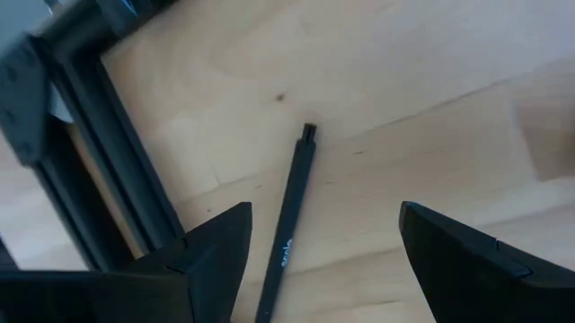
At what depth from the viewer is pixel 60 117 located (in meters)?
0.185

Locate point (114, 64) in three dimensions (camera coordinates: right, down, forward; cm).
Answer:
(-10.7, -6.1, 17.5)

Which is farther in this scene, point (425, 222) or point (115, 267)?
point (115, 267)

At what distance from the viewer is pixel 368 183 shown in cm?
14.9

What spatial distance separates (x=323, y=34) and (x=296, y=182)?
7.5 cm

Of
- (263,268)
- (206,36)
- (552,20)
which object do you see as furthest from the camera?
(263,268)

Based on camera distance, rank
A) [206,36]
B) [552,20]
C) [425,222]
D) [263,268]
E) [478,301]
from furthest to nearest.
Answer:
1. [263,268]
2. [206,36]
3. [552,20]
4. [425,222]
5. [478,301]

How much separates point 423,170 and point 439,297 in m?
0.072

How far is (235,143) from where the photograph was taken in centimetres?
16.5

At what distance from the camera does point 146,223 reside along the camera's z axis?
0.181 meters

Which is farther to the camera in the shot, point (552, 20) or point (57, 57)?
point (57, 57)

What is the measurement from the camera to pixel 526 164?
0.415 feet

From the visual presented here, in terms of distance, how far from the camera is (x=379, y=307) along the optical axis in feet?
0.541

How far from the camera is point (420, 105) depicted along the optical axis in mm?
133

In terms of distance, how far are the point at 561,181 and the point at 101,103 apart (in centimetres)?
23.9

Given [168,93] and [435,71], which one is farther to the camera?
[168,93]

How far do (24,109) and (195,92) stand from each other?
0.118 metres

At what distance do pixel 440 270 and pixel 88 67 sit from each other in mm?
207

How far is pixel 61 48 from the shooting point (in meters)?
0.169

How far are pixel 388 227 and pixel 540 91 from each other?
0.088m

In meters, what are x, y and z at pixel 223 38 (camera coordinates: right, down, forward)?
(-0.035, -0.066, 0.152)

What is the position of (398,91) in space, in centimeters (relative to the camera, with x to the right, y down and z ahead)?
(5.0, -3.4, 13.4)

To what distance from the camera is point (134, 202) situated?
0.180m
